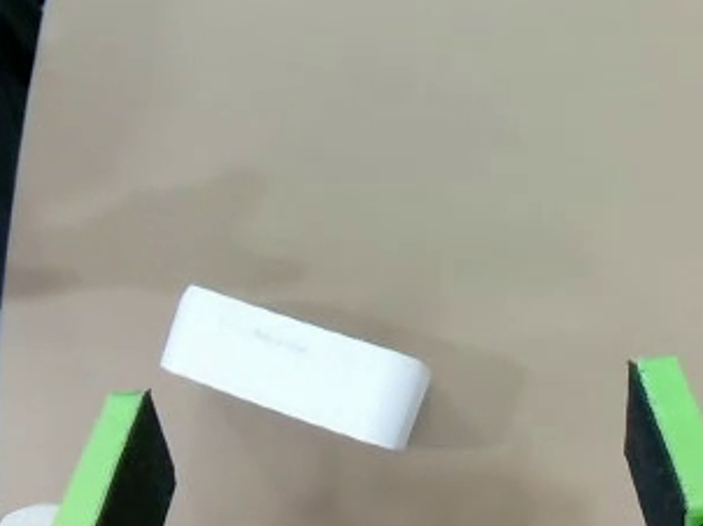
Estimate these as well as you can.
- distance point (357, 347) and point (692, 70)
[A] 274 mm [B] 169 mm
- [A] 274 mm
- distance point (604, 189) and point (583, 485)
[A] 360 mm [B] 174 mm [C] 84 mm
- [B] 174 mm
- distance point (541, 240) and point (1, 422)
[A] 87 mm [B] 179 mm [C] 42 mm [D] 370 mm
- [D] 370 mm
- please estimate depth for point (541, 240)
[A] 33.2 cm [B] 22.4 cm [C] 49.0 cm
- [C] 49.0 cm
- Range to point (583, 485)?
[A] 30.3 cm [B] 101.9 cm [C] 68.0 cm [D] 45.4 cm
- [D] 45.4 cm
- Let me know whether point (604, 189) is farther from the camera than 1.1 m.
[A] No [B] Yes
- [A] No
